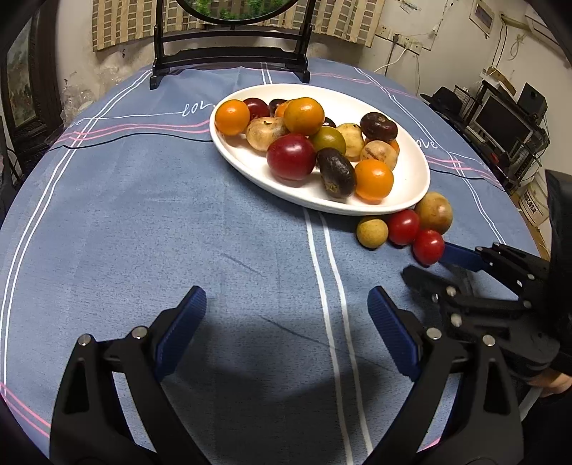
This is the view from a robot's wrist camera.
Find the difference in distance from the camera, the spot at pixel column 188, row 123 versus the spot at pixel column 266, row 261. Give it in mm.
The spot at pixel column 188, row 123 is 89 mm farther back.
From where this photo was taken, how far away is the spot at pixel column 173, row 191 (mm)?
Looks like 173 mm.
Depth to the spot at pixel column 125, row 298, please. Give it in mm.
Estimated at 114 mm.
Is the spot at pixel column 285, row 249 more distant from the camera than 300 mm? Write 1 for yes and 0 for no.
0
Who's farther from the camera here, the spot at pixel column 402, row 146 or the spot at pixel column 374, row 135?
The spot at pixel column 402, row 146 lies farther out.
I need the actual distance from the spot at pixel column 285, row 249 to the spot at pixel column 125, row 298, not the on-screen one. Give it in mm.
Close to 122 mm.
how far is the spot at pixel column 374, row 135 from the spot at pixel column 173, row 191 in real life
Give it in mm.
That's roughly 200 mm.
